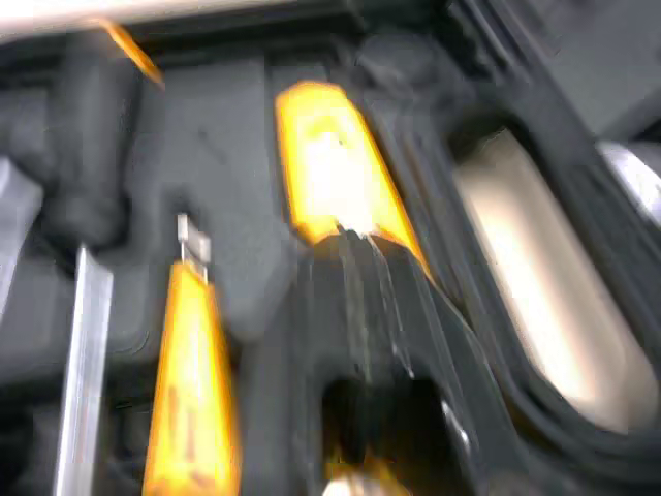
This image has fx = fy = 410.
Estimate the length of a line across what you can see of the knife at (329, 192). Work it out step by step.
Real span ~ 2.8 cm
Endpoints: (289, 210), (386, 168)
Apparent span = sqrt((386 - 289)**2 + (210 - 168)**2) = 106 px
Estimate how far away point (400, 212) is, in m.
0.097
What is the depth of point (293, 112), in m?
0.114
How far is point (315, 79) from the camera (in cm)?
13.1
